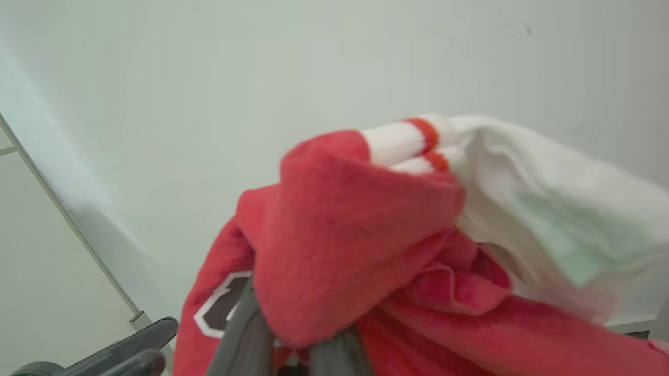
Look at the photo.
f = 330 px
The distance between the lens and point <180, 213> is 83 cm.
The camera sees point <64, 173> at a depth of 78 cm.
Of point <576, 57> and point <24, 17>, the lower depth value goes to point <576, 57>.
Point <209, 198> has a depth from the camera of 79 cm.
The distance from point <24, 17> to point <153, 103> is 30 cm.
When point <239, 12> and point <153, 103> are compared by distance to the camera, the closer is point <239, 12>.
